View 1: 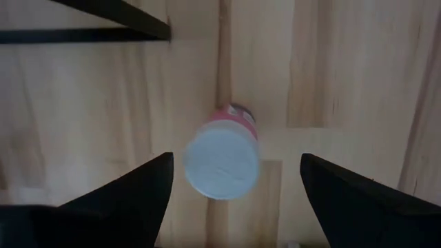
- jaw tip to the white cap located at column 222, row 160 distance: 1.2 cm
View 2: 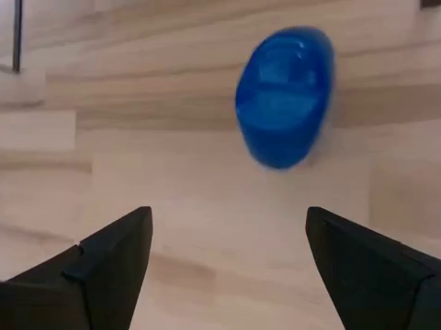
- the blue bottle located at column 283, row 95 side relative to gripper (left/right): Right
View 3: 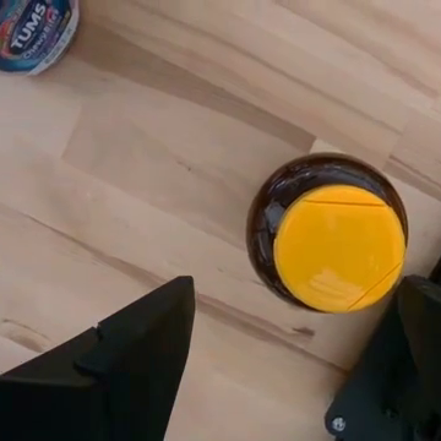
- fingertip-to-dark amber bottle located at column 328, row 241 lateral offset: Right by 1.3 cm
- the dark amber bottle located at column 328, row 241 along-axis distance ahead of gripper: 3.6 cm
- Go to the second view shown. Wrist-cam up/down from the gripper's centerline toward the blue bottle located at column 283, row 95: Up
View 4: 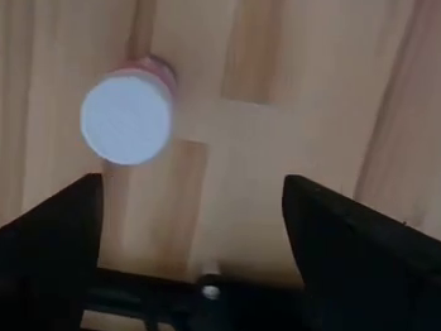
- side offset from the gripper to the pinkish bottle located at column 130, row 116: Left by 2.3 cm
